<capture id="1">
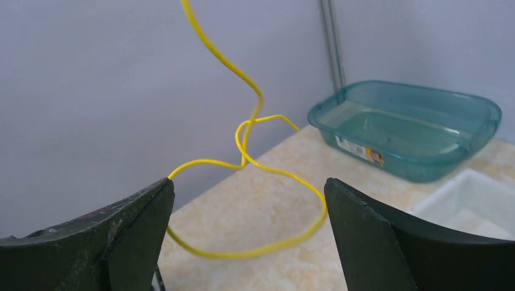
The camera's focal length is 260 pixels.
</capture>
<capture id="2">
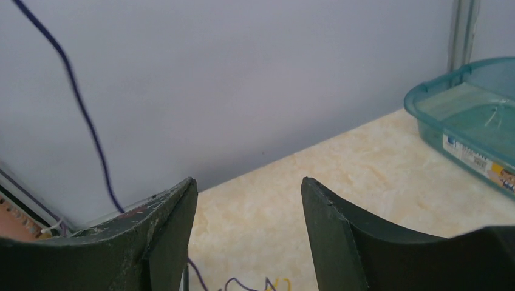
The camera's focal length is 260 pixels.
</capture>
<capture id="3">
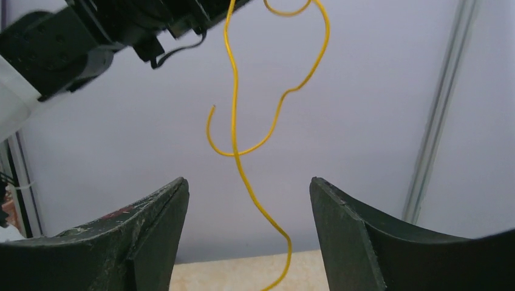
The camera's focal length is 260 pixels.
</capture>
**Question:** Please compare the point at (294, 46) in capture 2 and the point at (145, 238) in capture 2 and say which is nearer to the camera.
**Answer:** point at (145, 238) in capture 2

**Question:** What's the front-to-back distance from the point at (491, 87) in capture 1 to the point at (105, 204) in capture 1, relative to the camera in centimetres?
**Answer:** 9.7

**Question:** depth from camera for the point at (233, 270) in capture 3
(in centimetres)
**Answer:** 65.5

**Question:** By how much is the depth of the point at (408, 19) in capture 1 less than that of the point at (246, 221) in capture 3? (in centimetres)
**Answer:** 12.7

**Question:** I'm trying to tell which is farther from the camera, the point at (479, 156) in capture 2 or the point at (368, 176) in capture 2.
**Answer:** point at (368, 176) in capture 2

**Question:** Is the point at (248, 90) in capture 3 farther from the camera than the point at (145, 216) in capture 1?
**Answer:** Yes

